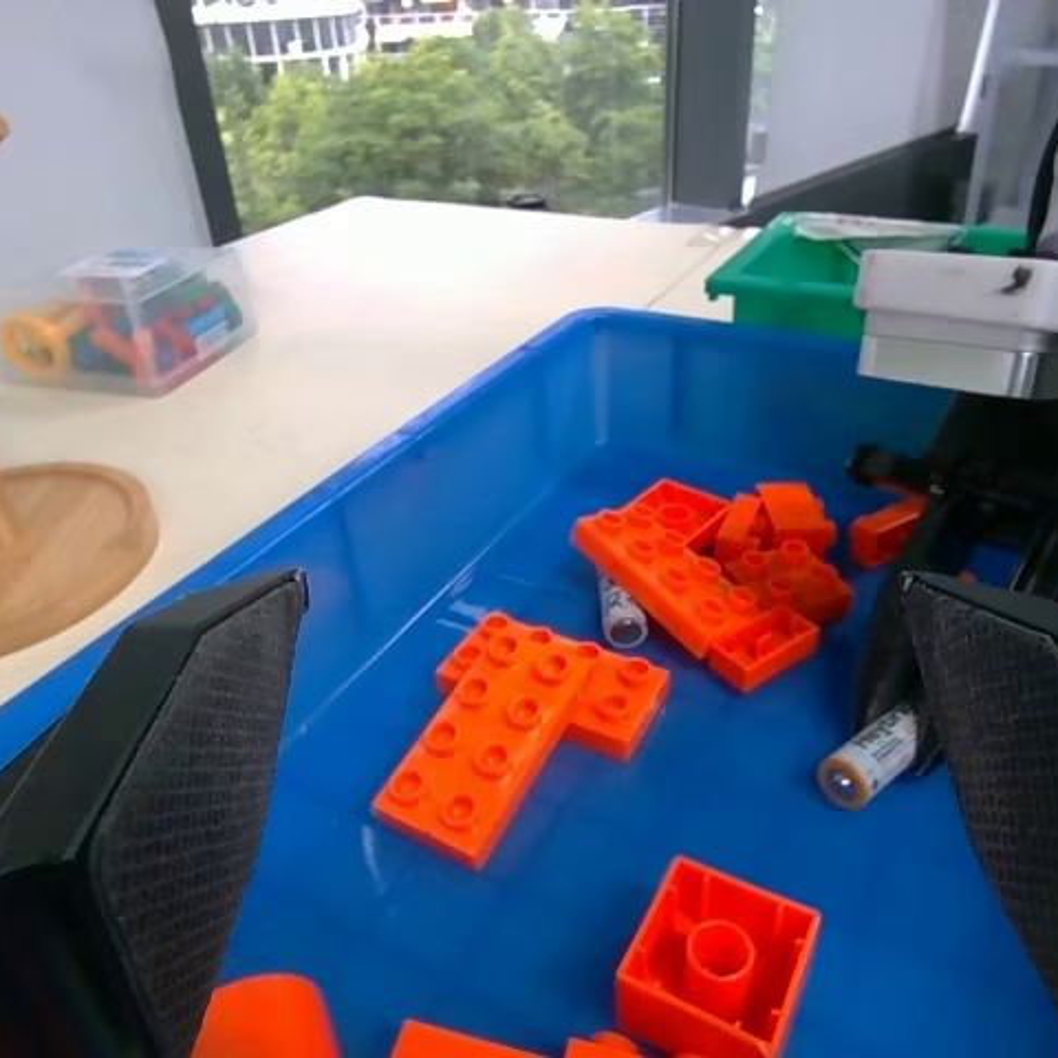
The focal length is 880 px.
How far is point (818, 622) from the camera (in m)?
0.270
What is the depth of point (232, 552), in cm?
22.0
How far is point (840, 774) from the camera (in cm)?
20.9
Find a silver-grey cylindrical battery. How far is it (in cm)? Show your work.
Position in the image: (856, 772)
Opposite edges: (828, 795), (915, 728)
Apparent size = sqrt((915 - 828)^2 + (795 - 728)^2) = 110 px
True size ≈ 2.8 cm
Distance from the camera = focal length * true size / apparent size = 880 * 2.8 / 110 = 22.4 cm
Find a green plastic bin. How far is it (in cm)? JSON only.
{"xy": [792, 303], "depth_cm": 33.5}
